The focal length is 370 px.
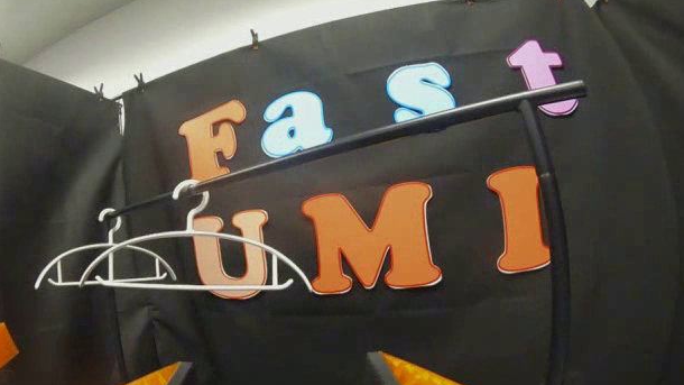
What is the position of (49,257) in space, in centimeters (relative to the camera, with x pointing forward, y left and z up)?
(77.5, 84.2, -21.2)

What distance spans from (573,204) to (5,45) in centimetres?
350.8

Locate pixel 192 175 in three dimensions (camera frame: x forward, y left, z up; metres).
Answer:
(1.113, 0.493, 0.067)

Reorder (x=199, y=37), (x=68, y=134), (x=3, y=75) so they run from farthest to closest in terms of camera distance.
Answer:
(x=199, y=37)
(x=68, y=134)
(x=3, y=75)

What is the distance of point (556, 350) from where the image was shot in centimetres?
26.8

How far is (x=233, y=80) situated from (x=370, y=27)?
0.511 meters

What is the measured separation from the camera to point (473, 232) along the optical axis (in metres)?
0.870

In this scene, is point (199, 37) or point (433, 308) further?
point (199, 37)

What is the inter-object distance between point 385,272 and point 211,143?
2.341 feet

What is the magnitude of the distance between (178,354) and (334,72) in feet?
3.998

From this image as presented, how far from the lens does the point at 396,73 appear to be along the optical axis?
3.296 ft

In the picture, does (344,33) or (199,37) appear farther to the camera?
(199,37)

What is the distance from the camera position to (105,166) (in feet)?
3.581

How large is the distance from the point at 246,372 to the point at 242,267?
1.298ft

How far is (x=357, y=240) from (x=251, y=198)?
350 millimetres

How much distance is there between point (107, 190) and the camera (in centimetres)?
107.2

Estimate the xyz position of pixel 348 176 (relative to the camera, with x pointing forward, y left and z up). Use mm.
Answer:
(979, -18, 48)

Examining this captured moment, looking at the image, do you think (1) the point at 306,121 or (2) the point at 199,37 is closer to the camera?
(1) the point at 306,121

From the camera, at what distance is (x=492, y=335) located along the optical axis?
2.659 ft

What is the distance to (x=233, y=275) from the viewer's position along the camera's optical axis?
1059mm

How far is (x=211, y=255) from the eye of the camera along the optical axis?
1.093 meters

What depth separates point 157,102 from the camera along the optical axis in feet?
4.009

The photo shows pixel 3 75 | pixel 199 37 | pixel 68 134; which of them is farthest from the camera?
pixel 199 37
